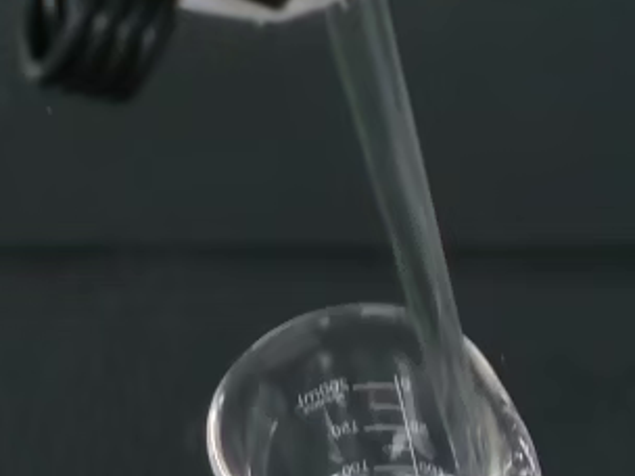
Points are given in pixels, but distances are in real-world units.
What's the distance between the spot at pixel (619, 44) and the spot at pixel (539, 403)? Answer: 19.1 cm
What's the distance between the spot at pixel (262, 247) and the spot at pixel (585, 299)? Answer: 12.1 cm
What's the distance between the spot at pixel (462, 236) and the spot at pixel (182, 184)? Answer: 12.1 cm
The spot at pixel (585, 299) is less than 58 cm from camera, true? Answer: Yes
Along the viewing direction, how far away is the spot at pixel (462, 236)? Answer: 47.6 cm
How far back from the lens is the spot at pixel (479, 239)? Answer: 47.3 cm
